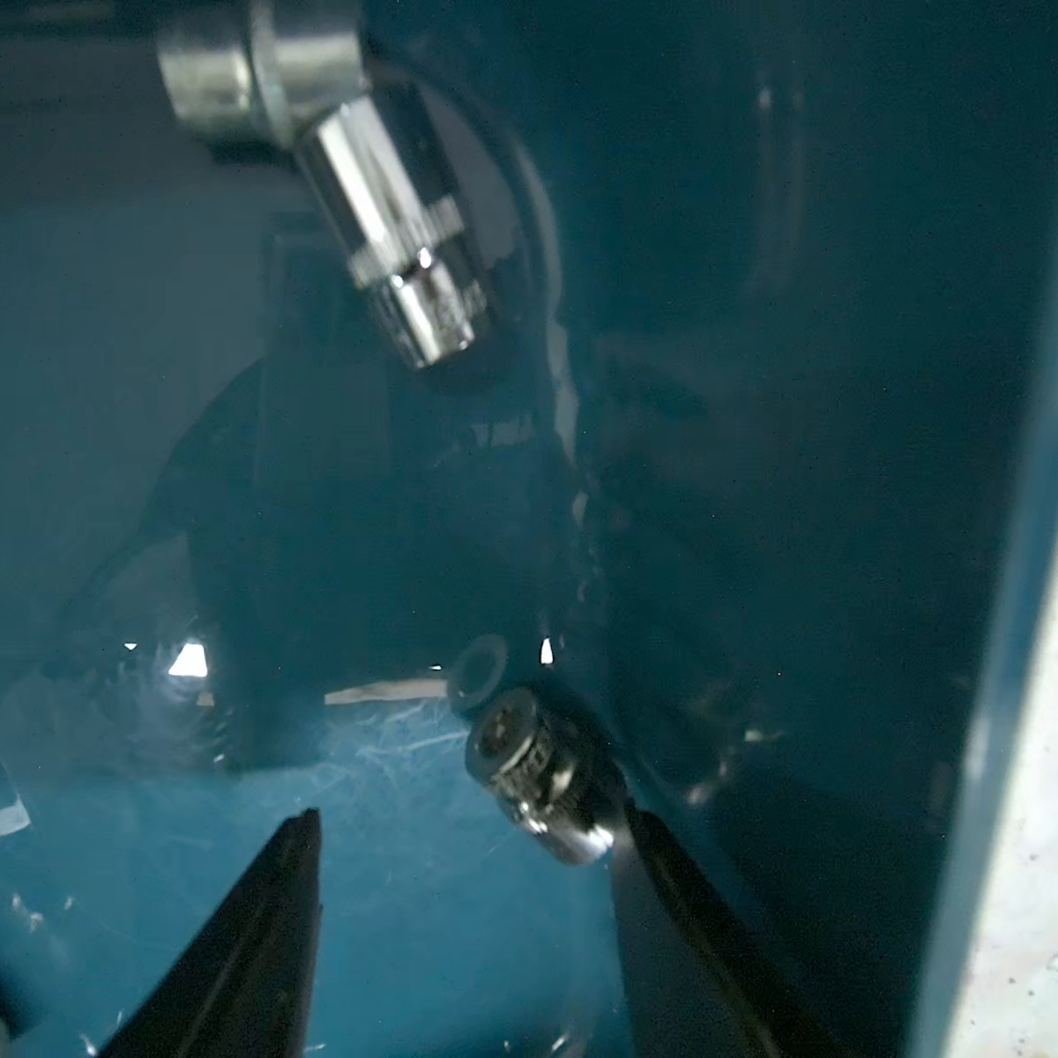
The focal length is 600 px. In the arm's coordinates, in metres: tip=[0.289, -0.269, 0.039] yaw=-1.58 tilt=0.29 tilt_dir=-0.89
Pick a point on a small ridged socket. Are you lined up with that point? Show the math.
Small ridged socket: pixel (536, 778)
Where the gripper would land: (443, 755)
Error right in the picture ≈ 0.014 m
Error up in the picture ≈ 0.003 m
Picture right, in the arm's axes = (cos(yaw), sin(yaw)) = (cos(-1.58), sin(-1.58)) = (-0.009, -1.000)
Picture up, in the arm's axes = (-sin(yaw), cos(yaw)) = (1.000, -0.009)
Move = error right * picture right + error up * picture up = 0.014 * (-0.009, -1.000) + 0.003 * (1.000, -0.009) = (0.003, -0.014) m
New position = tip + move = (0.289, -0.269) + (0.003, -0.014) = (0.292, -0.283) m
Distance to move = sqrt(0.003^2 + (-0.014)^2) = 0.014 m
Lined up (within 0.02 m)? 0.014 < 0.02, so yes
